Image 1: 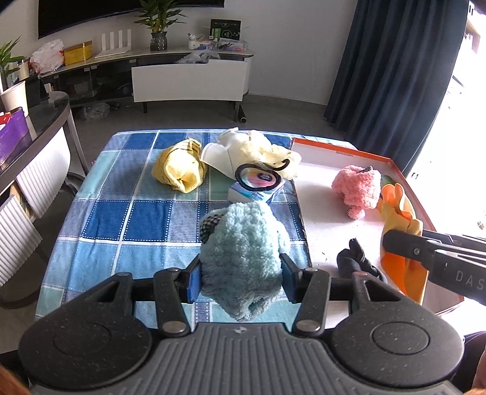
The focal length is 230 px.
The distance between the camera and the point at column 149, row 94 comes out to one hundred three centimetres.
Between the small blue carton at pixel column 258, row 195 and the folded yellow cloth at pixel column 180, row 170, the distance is eleven centimetres.
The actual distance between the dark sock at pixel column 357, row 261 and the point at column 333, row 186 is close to thirteen centimetres.
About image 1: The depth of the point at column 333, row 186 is thirty-three centimetres.
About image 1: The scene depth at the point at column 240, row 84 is one hundred eight centimetres.
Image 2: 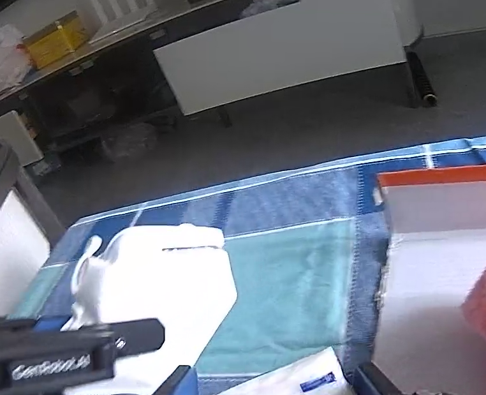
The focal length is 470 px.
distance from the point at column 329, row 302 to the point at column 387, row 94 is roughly one hundred twenty centimetres
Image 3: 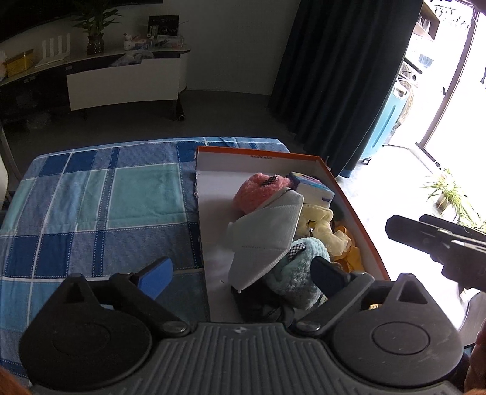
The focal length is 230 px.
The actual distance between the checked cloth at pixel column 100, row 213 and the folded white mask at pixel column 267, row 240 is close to twenty-four centimetres.
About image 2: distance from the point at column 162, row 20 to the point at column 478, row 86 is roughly ninety-two centimetres
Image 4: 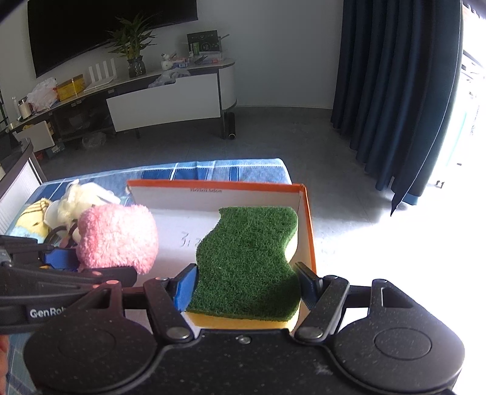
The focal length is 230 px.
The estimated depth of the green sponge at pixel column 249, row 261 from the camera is twelve centimetres.
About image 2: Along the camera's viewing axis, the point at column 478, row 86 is one hundred twenty-two centimetres out.
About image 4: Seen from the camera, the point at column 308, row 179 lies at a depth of ninety-seven centimetres.
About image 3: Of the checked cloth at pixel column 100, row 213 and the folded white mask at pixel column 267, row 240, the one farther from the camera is the checked cloth.
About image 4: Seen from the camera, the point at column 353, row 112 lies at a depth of one hundred ten centimetres.
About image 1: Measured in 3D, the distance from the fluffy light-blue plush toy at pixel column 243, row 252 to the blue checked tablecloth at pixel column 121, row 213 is twenty-three centimetres.
